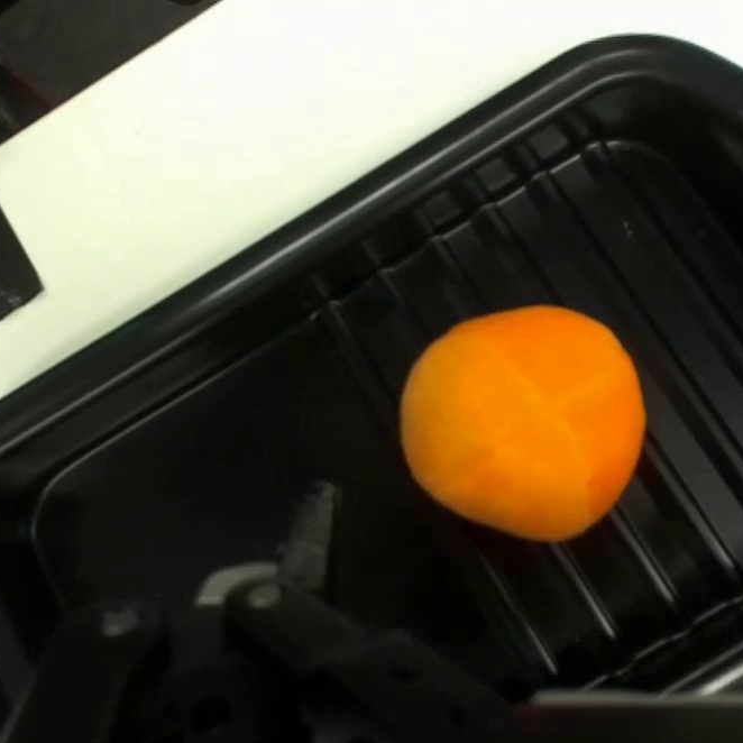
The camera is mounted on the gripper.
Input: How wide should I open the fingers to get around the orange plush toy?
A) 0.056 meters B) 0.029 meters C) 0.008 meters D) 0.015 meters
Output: A
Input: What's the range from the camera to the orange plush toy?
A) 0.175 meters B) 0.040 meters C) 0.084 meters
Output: A
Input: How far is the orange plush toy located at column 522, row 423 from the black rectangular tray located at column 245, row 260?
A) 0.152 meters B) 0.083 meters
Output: B
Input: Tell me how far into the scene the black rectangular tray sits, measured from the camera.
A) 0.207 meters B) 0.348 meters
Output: A
